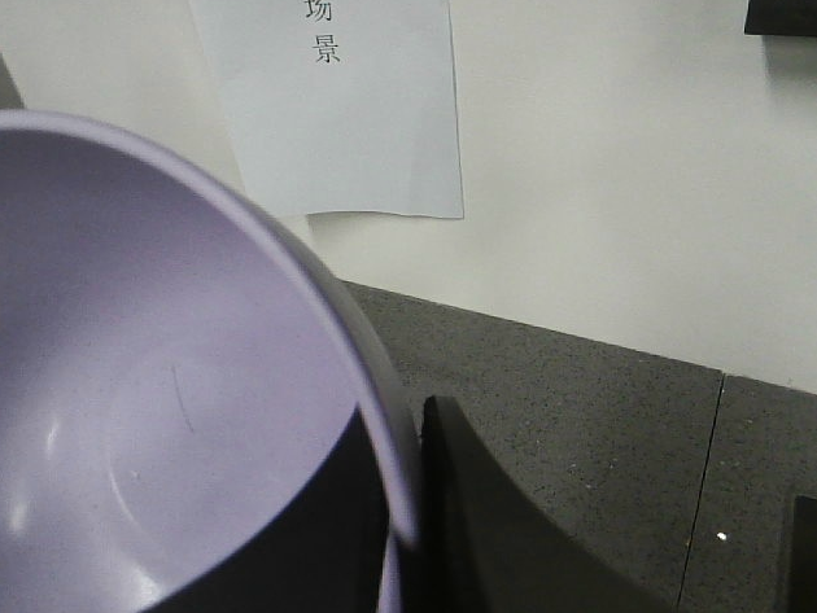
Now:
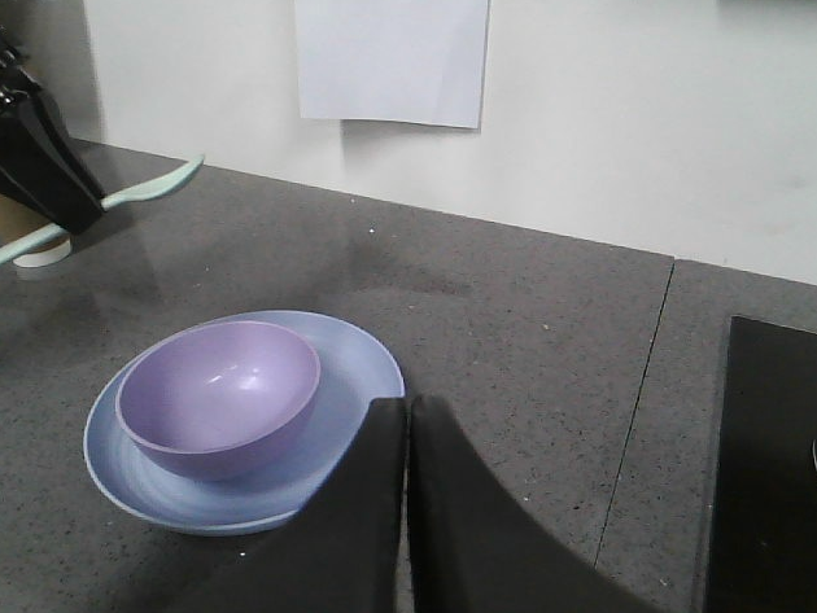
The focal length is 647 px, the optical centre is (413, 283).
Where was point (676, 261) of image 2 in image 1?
[725, 378]
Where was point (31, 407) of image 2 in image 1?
out of view
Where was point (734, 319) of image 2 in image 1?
[800, 500]
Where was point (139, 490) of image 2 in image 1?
out of view
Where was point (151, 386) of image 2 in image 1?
out of view
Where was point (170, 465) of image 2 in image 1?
out of view
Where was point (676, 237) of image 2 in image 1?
[722, 350]
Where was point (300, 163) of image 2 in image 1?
hidden
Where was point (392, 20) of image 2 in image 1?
[335, 106]
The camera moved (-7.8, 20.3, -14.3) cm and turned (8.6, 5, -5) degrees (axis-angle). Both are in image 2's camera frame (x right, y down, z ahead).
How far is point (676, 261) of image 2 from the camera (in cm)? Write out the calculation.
In image 1: (725, 378)
Lens distortion: small
Without the rotation = (725, 378) rotated by (-8.6, -5, 5) degrees = (654, 499)
Shift in y = 499 - 261 = 238 px
Pixels from centre = 499 - 283 = 216 px
Depth = (focal length × move down - pixels from centre × move ahead) / shift = (647 × 20.3 - 216 × (-14.3)) / 238 = (13134.1 - (-3088.8)) / 238 = 16222.9 / 238 = 68.2 cm
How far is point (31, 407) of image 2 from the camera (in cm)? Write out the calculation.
In image 1: out of view, so can't triangulate
Depth ≈ 48.9 cm
